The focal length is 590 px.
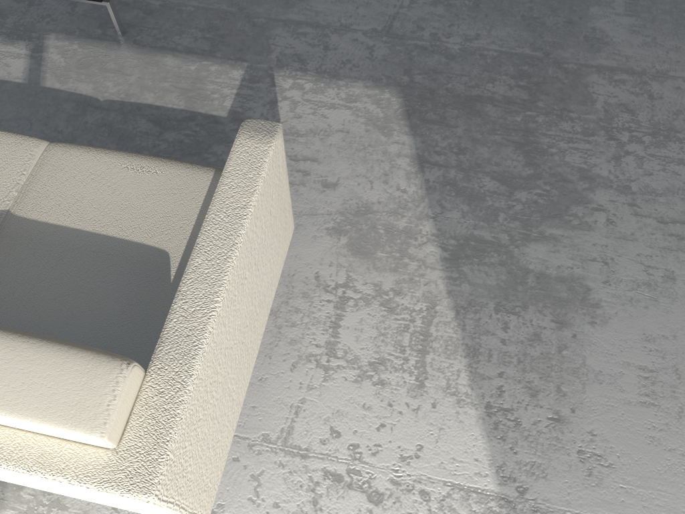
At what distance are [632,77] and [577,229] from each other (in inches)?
28.9

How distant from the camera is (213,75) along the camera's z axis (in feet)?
7.16

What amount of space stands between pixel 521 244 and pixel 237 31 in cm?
135

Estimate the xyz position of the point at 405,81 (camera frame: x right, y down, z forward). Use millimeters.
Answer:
(229, -643, 2172)

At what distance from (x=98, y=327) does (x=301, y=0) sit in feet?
5.43

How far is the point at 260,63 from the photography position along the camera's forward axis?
2215 millimetres

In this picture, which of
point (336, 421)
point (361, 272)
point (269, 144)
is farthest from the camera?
point (361, 272)

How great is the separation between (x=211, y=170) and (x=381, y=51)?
1043 mm

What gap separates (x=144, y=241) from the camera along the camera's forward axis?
1.39 metres

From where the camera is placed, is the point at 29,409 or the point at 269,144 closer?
the point at 29,409

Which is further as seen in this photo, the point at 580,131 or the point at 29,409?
the point at 580,131

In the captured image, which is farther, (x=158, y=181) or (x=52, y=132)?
(x=52, y=132)

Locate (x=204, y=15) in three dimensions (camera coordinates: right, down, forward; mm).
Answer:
(-546, -955, 2343)

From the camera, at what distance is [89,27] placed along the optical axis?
2.30 metres

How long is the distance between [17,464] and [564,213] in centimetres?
162

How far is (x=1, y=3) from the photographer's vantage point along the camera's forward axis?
2.37 m

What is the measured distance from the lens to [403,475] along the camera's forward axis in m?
1.50

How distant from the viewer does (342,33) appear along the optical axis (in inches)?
90.4

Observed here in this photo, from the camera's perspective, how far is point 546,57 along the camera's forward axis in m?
2.23

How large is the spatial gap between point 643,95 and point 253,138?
5.18ft

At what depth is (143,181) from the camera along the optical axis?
4.85 feet

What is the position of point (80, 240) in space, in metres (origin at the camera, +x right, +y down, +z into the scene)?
(-0.61, -0.04, 1.39)

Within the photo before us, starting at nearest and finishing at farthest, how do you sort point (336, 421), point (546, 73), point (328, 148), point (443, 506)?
point (443, 506), point (336, 421), point (328, 148), point (546, 73)
